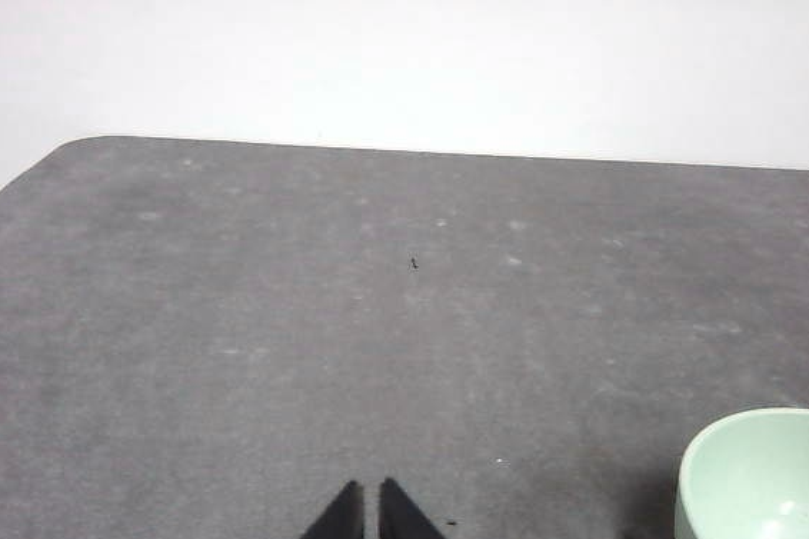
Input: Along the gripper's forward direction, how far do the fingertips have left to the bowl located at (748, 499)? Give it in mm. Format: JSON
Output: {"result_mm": 115}
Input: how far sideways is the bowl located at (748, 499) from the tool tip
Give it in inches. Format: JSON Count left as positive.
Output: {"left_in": -5.8}
